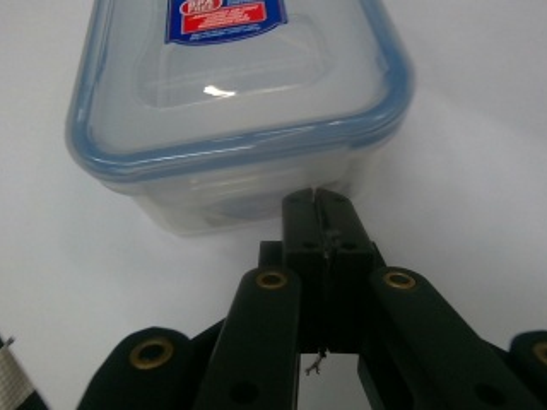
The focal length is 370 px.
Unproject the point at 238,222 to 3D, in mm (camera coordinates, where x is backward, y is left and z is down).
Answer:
(-127, 12, 6)

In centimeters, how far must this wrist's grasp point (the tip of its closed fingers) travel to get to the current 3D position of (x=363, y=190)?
3.7

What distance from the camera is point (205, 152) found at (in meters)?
0.09

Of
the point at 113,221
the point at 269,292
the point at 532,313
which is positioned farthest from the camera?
the point at 113,221

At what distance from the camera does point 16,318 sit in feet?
0.42

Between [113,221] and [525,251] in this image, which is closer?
[525,251]

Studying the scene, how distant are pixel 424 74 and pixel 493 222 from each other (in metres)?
0.07

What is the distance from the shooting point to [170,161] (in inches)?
3.54

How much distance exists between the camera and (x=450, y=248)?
12.4 cm

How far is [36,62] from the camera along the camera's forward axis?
0.659 ft

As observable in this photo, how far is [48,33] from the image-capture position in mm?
213

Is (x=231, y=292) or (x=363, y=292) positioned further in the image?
(x=231, y=292)

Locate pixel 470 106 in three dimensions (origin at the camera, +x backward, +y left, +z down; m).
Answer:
(-0.152, -0.082, -0.041)

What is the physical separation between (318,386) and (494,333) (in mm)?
55

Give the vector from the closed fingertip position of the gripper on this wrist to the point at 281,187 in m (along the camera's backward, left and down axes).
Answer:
(-0.001, 0.007, -0.012)

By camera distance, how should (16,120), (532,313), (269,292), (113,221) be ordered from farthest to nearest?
(16,120) > (113,221) > (532,313) > (269,292)

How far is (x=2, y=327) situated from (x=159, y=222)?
0.06 m

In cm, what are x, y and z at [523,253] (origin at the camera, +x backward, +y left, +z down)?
(-12.0, -8.2, 1.6)

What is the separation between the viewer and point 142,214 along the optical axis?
0.476 feet

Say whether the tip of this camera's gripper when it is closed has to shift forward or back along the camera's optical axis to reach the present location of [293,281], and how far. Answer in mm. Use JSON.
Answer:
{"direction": "back", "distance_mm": 44}

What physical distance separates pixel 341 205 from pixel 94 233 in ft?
0.33

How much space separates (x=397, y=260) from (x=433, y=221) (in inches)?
0.80

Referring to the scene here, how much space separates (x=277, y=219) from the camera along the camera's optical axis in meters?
0.13

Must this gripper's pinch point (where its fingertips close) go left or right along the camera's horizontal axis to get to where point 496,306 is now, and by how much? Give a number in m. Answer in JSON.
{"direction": "right", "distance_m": 0.059}

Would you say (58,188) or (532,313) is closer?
(532,313)

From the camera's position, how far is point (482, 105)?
152 mm

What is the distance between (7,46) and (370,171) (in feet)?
0.71
